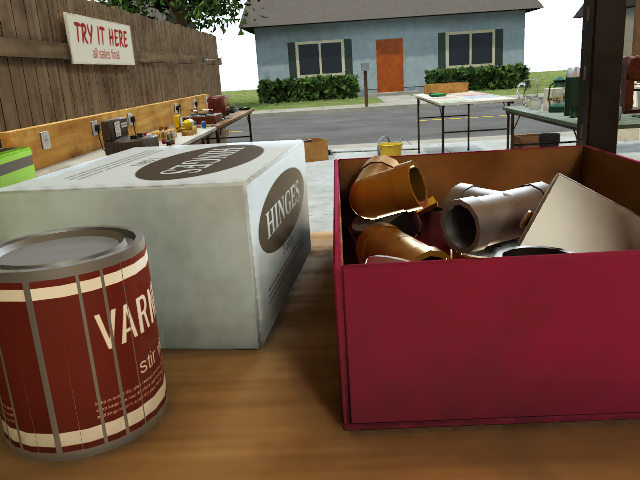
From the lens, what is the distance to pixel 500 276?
28.8 cm

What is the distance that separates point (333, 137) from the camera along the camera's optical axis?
1056.3 centimetres

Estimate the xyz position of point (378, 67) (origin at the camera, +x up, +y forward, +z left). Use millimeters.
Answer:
(6495, 22831, -2203)

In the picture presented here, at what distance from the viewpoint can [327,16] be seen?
73.432 ft

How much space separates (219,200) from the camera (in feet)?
1.265

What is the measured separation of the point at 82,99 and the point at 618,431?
4.181m

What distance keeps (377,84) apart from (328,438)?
2357.2 centimetres

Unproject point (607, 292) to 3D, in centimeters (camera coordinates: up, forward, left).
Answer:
(-2.5, 28.9, -13.7)

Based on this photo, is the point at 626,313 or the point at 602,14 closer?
the point at 626,313

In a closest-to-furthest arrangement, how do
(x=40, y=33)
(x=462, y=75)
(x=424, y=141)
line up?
(x=40, y=33) → (x=424, y=141) → (x=462, y=75)

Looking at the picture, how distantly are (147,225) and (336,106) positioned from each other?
1801.4 cm

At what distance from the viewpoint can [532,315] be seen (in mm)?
293

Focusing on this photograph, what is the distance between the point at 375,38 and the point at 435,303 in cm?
2363.4

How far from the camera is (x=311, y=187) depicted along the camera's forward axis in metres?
6.158

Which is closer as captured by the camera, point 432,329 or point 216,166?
point 432,329

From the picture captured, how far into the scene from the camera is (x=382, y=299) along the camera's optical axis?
11.51 inches

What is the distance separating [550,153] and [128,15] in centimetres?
500.4

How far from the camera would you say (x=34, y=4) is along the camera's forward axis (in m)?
3.400

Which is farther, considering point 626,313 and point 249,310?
point 249,310

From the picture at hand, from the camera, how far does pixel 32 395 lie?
0.965 ft

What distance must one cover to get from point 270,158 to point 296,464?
0.258m

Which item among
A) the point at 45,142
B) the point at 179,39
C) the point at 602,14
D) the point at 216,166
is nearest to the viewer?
the point at 216,166

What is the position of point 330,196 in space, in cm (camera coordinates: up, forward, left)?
(40.6, 566.3, -9.8)
